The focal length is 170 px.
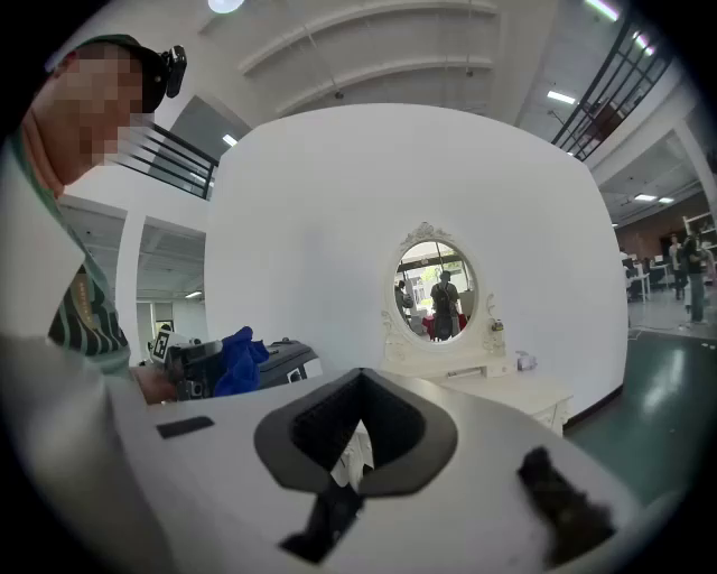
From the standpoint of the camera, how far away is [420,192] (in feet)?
3.00

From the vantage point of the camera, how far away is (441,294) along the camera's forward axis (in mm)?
897

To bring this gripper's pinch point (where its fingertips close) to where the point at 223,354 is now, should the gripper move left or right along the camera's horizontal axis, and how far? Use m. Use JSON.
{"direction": "left", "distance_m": 0.228}

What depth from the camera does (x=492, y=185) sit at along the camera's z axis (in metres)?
0.80

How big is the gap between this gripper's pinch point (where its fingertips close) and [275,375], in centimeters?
59.6

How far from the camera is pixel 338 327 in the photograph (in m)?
1.00

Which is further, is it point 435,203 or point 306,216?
point 306,216

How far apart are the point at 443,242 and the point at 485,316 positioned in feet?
1.52

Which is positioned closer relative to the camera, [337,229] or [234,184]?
[337,229]

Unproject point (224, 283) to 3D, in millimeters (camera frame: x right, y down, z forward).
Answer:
(-1302, -30, 1370)

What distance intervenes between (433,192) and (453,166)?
0.26 metres

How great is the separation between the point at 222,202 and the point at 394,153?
192.1 cm

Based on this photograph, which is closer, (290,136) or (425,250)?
(425,250)

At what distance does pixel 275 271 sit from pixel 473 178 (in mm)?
1486

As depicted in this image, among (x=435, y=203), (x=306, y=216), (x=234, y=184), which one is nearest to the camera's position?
(x=435, y=203)

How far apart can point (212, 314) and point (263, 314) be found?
2.733 feet

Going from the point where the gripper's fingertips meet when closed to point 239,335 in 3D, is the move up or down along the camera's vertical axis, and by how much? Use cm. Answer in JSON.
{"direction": "down", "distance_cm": 3.2}

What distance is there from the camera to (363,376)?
0.317ft

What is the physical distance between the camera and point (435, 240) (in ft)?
2.91

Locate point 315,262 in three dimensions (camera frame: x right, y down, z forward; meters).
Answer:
(-0.295, -0.153, 1.080)

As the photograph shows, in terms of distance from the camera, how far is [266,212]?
126.4 cm

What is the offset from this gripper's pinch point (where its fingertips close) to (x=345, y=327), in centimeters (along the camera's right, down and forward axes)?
(-8.2, 19.7, 88.7)

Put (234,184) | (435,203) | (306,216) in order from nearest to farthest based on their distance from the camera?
1. (435,203)
2. (306,216)
3. (234,184)

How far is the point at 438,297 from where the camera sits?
2.952 ft

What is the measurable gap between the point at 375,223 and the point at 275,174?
3.718 feet

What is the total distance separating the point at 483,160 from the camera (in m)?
0.82

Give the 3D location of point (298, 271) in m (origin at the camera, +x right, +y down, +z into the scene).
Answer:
(-0.423, -0.098, 1.114)
